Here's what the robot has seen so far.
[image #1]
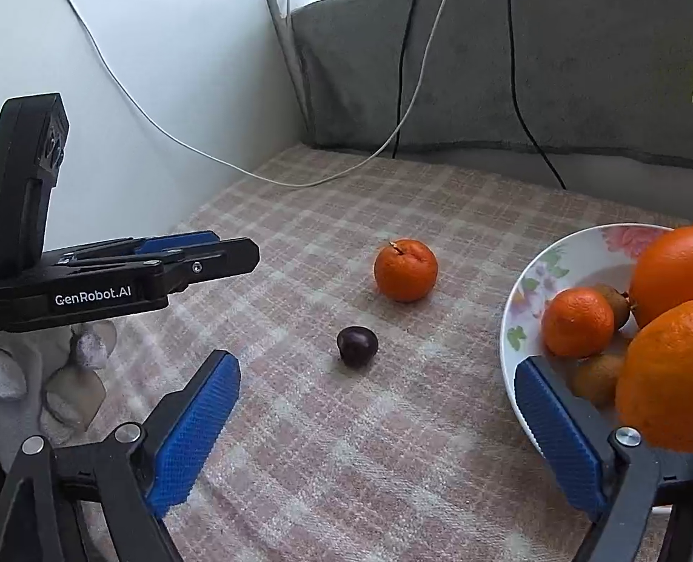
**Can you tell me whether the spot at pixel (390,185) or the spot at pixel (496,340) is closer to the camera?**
the spot at pixel (496,340)

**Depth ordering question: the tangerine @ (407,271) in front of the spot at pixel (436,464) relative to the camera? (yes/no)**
no

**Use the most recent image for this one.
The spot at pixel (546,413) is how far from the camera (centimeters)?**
8.3cm

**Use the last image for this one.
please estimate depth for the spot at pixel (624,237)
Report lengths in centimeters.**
18.6cm

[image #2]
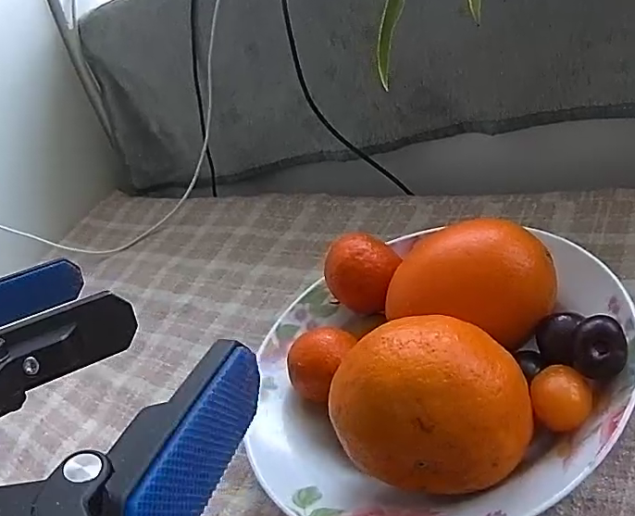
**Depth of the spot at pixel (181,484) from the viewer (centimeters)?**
8.9cm

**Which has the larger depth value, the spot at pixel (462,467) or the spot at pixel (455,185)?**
the spot at pixel (455,185)

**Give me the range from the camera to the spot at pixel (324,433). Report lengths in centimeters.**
25.6cm

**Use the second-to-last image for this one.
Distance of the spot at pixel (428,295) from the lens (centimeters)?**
24.4cm

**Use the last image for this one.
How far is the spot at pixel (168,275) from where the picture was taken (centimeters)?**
44.7cm

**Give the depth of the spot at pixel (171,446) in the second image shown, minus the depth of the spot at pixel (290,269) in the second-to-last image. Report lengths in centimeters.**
-21.8cm

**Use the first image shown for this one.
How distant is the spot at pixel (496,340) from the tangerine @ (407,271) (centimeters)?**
6.9cm

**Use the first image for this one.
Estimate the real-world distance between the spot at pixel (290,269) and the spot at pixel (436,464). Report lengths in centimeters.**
19.7cm

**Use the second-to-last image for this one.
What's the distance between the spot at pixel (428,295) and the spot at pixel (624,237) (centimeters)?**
13.8cm

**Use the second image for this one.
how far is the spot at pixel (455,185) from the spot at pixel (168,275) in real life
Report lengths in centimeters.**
23.6cm

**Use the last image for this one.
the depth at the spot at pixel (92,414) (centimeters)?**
35.1cm

